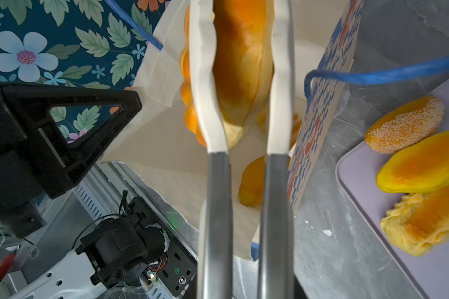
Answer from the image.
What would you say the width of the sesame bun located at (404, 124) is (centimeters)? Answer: That'd be about 5.3 cm.
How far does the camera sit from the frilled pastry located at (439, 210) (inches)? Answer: The depth is 11.7 in.
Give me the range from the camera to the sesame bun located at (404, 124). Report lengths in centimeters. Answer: It's roughly 31.1 cm from the lens.
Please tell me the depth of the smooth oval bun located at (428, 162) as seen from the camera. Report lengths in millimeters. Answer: 293 mm.
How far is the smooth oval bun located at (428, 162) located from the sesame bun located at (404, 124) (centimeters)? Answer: Approximately 5.5 cm.
